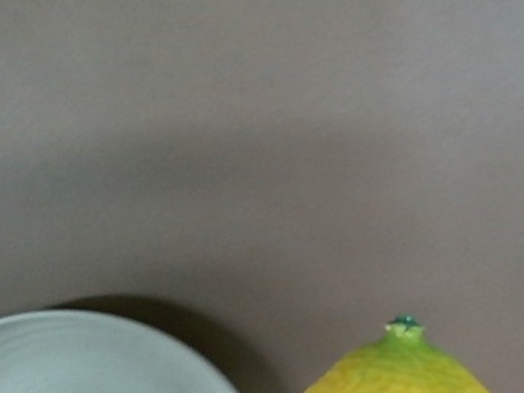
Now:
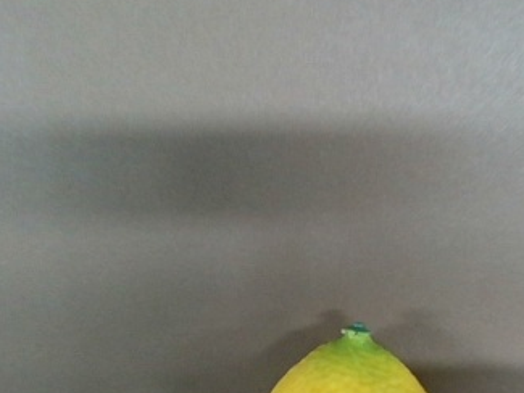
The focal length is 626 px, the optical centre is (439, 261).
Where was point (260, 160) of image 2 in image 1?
out of view
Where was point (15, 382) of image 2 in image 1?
out of view
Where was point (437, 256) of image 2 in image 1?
out of view
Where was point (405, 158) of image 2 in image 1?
out of view
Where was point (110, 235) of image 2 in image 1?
out of view
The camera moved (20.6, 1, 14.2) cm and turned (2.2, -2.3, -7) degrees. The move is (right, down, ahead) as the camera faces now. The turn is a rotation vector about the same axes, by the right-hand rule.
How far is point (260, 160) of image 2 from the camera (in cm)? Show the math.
In image 1: out of view, so can't triangulate
Depth: about 19.5 cm
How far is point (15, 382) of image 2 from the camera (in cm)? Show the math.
In image 1: out of view, so can't triangulate
Depth: about 20.4 cm
